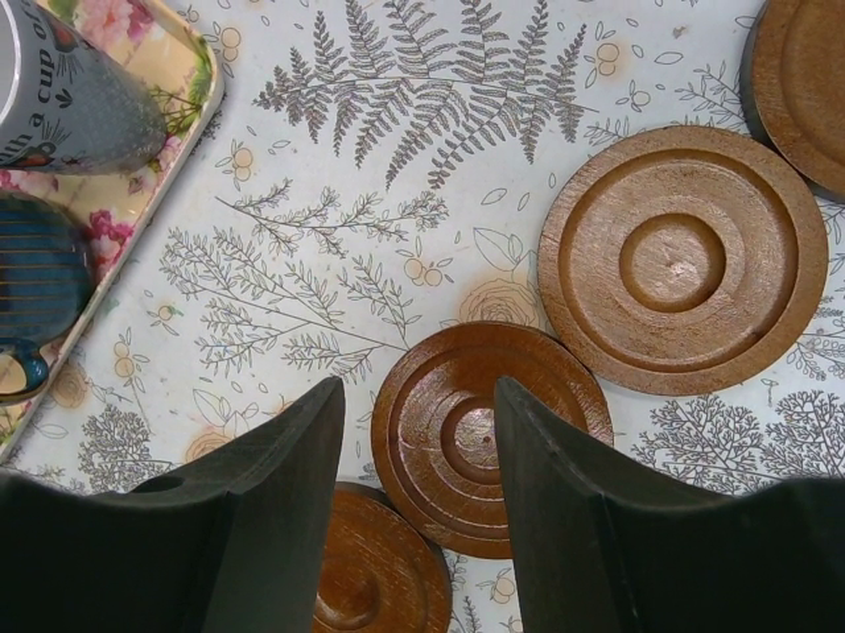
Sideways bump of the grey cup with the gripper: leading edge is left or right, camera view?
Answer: left
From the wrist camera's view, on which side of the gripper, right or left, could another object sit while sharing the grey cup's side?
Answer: left
